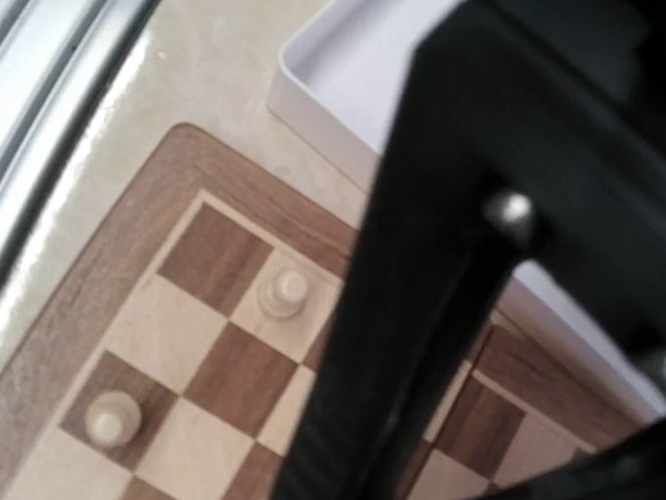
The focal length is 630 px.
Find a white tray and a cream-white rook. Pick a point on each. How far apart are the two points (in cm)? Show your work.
White tray: at (339, 83), depth ~ 26.7 cm
Cream-white rook: at (112, 421), depth ~ 16.1 cm
Difference across the image ~ 13.5 cm
Depth difference = 26.7 - 16.1 = 10.6 cm
Distance = sqrt(difference across the image**2 + depth difference**2) = sqrt(13.5**2 + 10.6**2) = 17.2 cm
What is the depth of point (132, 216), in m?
0.211
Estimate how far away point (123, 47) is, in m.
0.244
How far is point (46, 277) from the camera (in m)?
0.220
